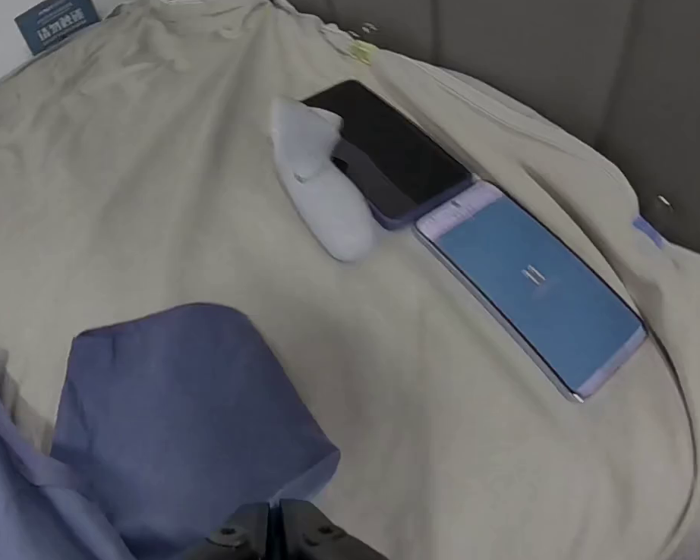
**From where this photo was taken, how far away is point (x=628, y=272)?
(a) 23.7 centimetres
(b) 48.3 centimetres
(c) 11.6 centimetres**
(a)

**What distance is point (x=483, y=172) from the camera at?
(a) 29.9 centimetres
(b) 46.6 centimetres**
(a)

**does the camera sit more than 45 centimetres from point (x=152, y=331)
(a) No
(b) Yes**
(a)

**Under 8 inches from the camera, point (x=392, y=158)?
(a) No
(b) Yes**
(a)

